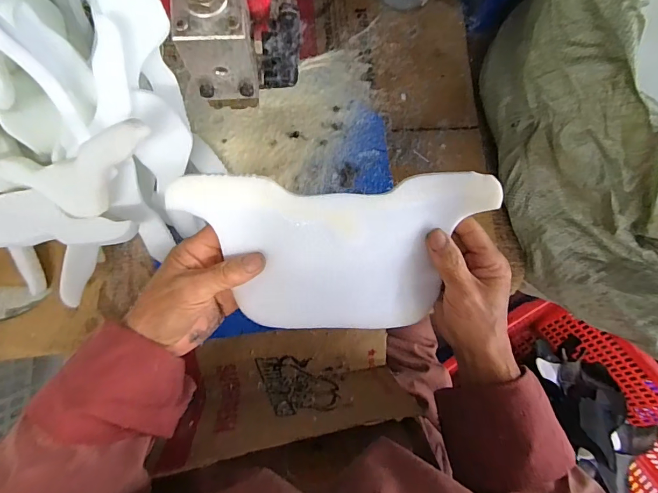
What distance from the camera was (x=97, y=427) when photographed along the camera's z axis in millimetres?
296

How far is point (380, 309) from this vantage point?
352mm

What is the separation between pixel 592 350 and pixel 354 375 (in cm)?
70.7

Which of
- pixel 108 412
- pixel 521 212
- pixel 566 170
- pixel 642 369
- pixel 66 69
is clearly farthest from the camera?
pixel 642 369

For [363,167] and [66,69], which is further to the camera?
[363,167]

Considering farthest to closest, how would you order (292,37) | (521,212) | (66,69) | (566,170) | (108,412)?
(521,212)
(566,170)
(66,69)
(108,412)
(292,37)

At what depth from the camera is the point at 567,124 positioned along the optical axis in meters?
0.404

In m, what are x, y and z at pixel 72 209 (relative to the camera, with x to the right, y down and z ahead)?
(-0.247, -0.036, 0.388)

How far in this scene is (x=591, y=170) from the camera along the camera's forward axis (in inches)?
16.35

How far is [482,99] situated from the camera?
527 mm

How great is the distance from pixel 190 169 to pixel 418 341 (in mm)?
374

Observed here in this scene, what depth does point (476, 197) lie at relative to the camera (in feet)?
1.090

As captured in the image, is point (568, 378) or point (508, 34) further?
point (568, 378)

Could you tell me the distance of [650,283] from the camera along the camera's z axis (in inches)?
18.17

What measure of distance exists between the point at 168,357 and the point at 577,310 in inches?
19.29

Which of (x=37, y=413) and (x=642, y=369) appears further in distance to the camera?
(x=642, y=369)

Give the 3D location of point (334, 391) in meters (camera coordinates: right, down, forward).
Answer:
(0.007, 0.176, 0.485)

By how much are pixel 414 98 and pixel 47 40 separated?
40.2 cm

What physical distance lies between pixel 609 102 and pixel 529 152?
93 mm

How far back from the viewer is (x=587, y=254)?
48.2 centimetres

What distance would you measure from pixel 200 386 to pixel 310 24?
49.4 cm

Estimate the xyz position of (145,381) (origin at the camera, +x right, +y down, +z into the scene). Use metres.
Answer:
(-0.139, 0.102, 0.305)

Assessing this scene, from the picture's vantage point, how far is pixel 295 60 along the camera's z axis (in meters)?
0.255
